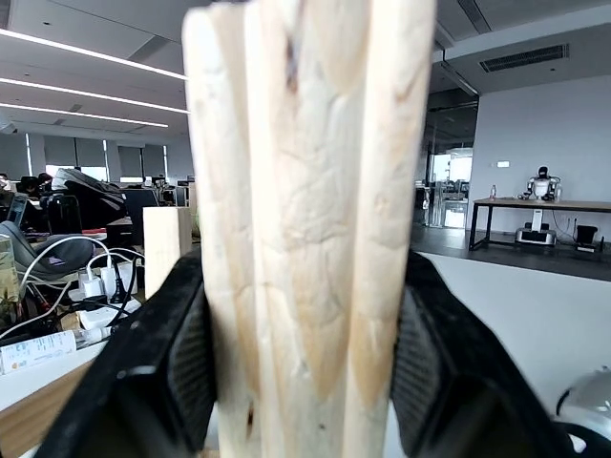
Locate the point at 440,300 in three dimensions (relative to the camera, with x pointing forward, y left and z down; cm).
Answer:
(6.0, -2.9, 1.3)

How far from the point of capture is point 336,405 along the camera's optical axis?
67mm

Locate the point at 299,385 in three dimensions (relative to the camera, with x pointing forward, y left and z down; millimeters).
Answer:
(65, 1, 33)

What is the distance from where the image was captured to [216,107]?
2.29 inches

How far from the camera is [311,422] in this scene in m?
0.07

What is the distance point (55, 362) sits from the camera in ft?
1.37

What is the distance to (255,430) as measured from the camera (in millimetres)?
71

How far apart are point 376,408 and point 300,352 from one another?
2.4 cm

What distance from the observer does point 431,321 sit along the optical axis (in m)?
0.06

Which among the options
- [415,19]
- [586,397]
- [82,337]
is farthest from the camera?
[82,337]

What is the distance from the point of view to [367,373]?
0.07 metres

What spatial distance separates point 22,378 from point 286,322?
1.701 feet

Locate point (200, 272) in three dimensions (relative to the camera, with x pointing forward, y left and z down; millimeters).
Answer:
(69, 25, 9)

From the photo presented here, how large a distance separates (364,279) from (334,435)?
0.133 feet

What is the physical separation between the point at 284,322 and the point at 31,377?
51.2cm

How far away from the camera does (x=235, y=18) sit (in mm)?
55

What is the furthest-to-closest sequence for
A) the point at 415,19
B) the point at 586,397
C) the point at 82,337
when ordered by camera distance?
the point at 82,337
the point at 586,397
the point at 415,19

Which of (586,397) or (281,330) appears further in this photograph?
(586,397)

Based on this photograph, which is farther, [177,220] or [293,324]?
[177,220]

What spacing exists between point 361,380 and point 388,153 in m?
0.05

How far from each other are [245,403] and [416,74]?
0.262 ft

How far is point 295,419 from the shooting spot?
0.07 m

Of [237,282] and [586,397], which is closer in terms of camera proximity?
[237,282]
